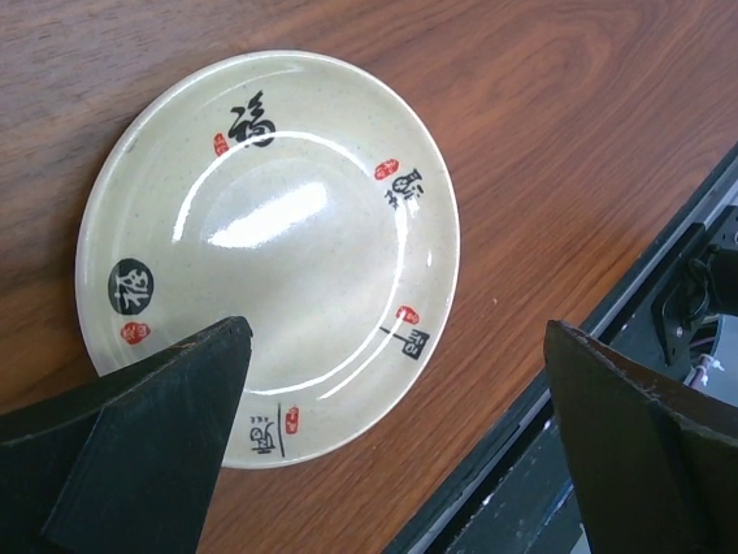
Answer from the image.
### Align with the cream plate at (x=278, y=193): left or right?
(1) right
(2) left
2

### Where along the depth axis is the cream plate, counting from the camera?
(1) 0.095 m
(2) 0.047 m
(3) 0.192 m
3

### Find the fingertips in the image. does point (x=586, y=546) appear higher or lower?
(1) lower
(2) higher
1

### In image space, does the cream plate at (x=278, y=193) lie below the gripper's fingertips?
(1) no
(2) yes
1

